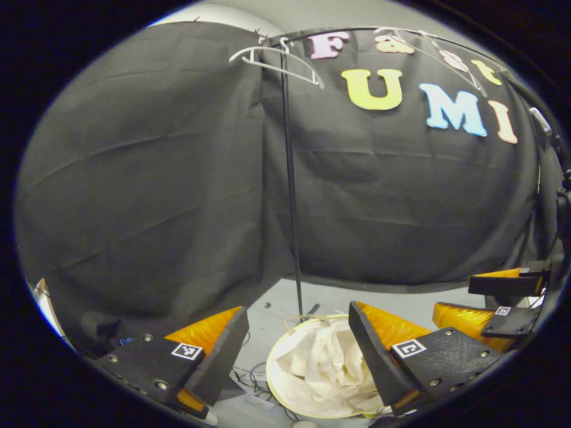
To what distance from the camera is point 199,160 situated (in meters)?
0.77

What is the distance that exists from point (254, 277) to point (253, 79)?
138.3 centimetres

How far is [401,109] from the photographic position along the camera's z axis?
64.2 centimetres

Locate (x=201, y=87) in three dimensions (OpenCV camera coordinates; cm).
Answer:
(-41.7, -69.5, 65.6)

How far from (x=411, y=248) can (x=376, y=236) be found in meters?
0.22

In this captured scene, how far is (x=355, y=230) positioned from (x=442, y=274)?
660 millimetres

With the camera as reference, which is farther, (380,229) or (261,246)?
(261,246)

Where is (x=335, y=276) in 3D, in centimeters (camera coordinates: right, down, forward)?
(32.1, 45.6, 113.5)

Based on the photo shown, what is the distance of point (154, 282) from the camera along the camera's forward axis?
2.214 ft

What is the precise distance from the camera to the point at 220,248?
36.71 inches

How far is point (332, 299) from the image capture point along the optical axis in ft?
3.23

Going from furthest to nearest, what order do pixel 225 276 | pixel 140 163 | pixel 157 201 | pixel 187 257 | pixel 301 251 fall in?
pixel 301 251, pixel 225 276, pixel 187 257, pixel 157 201, pixel 140 163

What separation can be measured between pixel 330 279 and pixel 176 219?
99.3 cm

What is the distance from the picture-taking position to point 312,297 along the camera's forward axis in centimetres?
102.8

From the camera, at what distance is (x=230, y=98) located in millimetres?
790

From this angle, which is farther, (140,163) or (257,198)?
(257,198)

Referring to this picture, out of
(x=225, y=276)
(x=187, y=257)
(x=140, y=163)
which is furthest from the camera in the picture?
(x=225, y=276)

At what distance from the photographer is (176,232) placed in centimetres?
74.9

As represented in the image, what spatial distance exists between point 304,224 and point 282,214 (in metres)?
0.14

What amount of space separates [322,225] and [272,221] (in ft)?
0.98

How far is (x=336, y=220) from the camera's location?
999 millimetres

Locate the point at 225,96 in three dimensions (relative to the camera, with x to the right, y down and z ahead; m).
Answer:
(-0.318, -0.687, 0.767)

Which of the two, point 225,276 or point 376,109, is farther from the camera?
point 225,276
